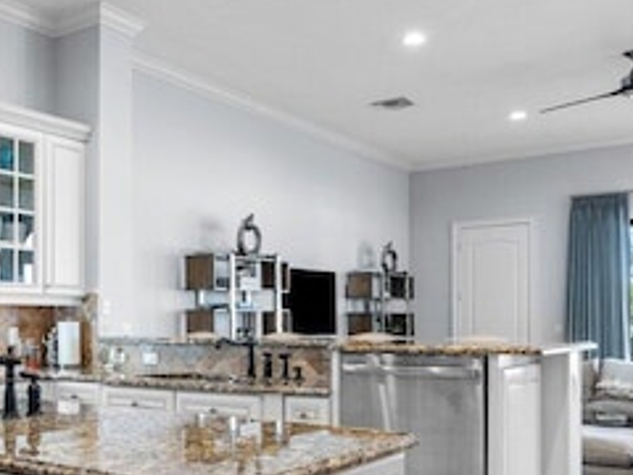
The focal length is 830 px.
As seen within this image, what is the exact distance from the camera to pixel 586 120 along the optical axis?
876 centimetres

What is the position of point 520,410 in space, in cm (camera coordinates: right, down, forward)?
(82, 73, 369)

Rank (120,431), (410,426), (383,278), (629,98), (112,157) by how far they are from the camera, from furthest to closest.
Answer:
(383,278), (629,98), (112,157), (410,426), (120,431)

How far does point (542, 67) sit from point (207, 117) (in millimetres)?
2563

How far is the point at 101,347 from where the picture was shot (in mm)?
5031

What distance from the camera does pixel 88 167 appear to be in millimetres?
5219

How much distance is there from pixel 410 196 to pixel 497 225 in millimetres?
1124

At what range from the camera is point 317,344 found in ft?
13.3

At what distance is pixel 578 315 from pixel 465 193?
1894 millimetres

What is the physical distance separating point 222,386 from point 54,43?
9.30 feet

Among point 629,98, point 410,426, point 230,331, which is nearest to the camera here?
point 410,426

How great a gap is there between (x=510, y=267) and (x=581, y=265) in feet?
2.46

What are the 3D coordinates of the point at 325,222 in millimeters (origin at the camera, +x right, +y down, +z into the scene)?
(42, -131, 8749)

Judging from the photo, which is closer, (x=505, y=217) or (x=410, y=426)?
(x=410, y=426)

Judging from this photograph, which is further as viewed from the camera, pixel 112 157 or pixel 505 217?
pixel 505 217

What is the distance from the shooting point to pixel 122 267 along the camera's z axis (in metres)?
5.34

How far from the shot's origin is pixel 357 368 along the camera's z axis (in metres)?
3.73

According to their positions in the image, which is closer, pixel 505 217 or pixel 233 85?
pixel 233 85

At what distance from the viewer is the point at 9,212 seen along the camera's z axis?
183 inches

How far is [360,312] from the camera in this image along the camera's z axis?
30.7 feet

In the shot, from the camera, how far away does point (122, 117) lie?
539 cm

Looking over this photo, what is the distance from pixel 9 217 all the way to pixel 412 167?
6691mm

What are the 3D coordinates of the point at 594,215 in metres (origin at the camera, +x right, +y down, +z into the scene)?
(2.77, -0.19, 9.61)
